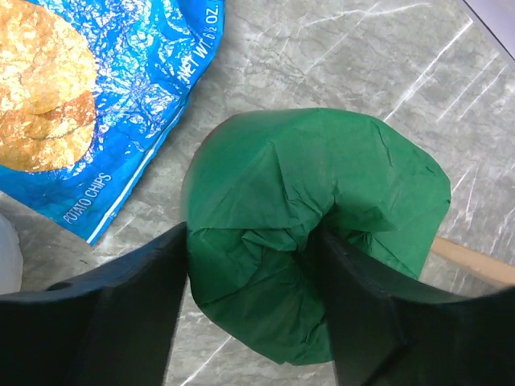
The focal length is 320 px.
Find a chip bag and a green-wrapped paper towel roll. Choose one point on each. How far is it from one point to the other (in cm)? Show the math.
Chip bag: pixel (97, 96), depth: about 16.1 cm
Green-wrapped paper towel roll: pixel (338, 169), depth: about 11.9 cm
Offset in the image plane: about 12.0 cm
Depth offset = 16.1 - 11.9 = 4.2 cm
Straight-line distance = sqrt(offset in the image plane^2 + depth offset^2) = sqrt(12.0^2 + 4.2^2) = 12.7 cm
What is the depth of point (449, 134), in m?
0.288
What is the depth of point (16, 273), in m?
0.183
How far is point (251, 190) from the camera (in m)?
0.113
